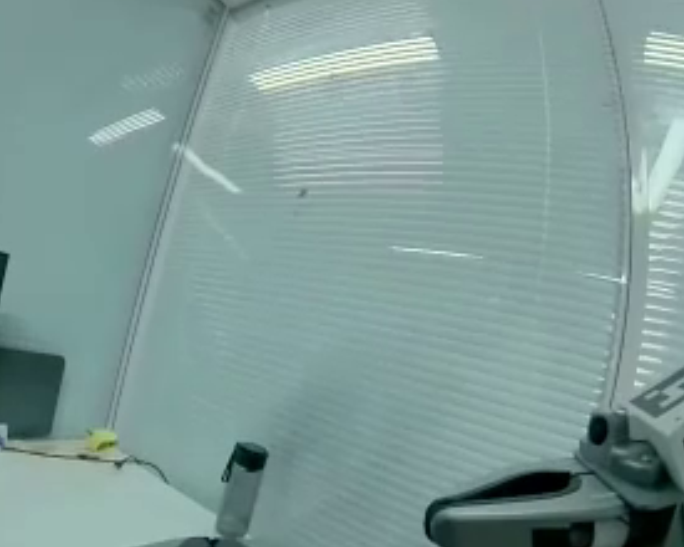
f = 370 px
(1) Hey, which is nearer the camera, the spot at pixel (145, 381) or the spot at pixel (376, 294)?
Solution: the spot at pixel (376, 294)
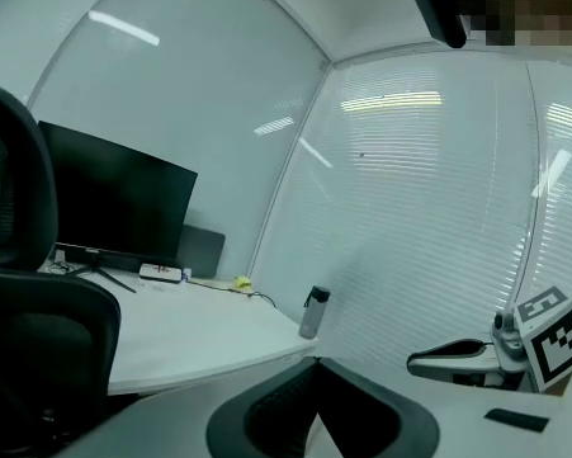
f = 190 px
(2) Hey, which is nearer the camera, the spot at pixel (273, 199) or the spot at pixel (477, 269)?
Solution: the spot at pixel (477, 269)
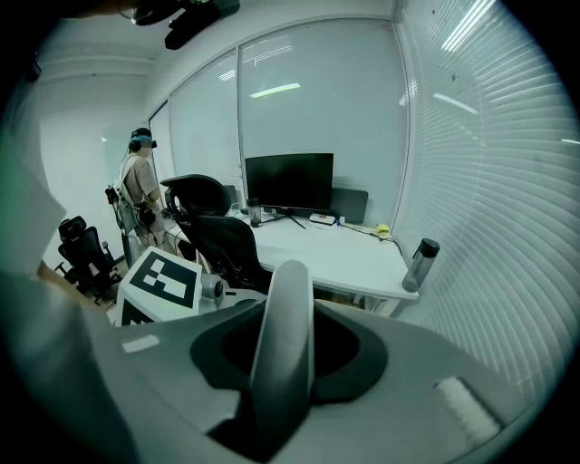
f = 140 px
(3) Hey, which is nearer the camera, the spot at pixel (386, 215) or the spot at pixel (362, 283)?
Solution: the spot at pixel (362, 283)
